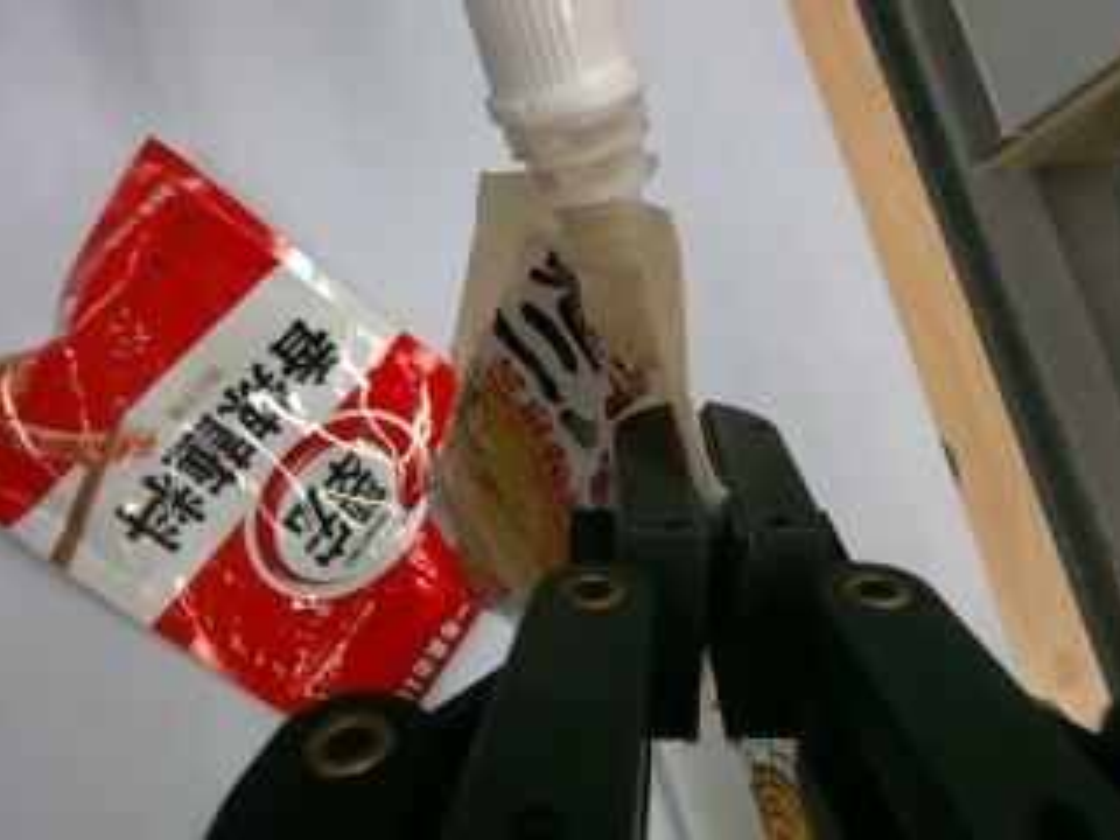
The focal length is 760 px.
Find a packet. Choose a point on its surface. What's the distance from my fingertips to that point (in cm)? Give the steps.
Where the fingertips would meet: pixel (681, 477), depth ≈ 11.2 cm
Packet: pixel (197, 446), depth ≈ 29.9 cm
Forward = object depth - fingertip depth = 29.9 - 11.2 = 18.7 cm
Right of the fingertips ≈ -17.6 cm
Down from the fingertips ≈ 0.2 cm
Distance = sqrt(forward^2 + right^2 + down^2) = sqrt(18.7^2 + (-17.6)^2 + 0.2^2) = 25.7 cm
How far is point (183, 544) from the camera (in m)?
0.293
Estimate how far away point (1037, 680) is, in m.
0.466
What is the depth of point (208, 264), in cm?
30.5
